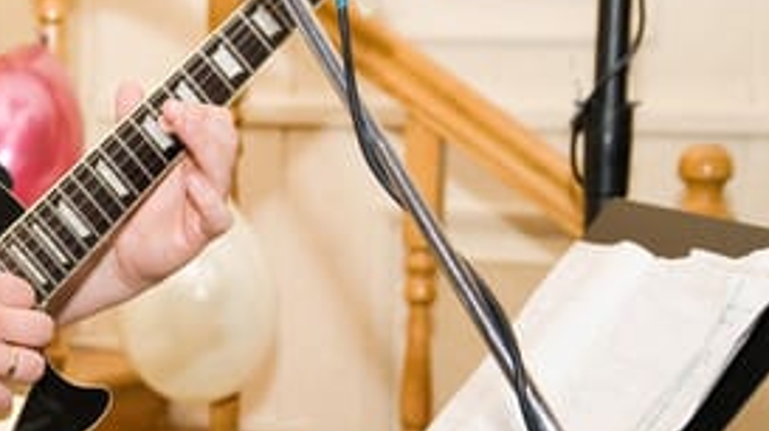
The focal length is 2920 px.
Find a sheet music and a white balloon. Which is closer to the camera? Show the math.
Sheet music: pixel (601, 401), depth ~ 235.1 cm
White balloon: pixel (204, 322), depth ~ 376.6 cm
Depths: 235.1 < 376.6
Closer: sheet music
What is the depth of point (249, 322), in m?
3.808
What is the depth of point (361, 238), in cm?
468.8
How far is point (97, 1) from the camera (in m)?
4.940
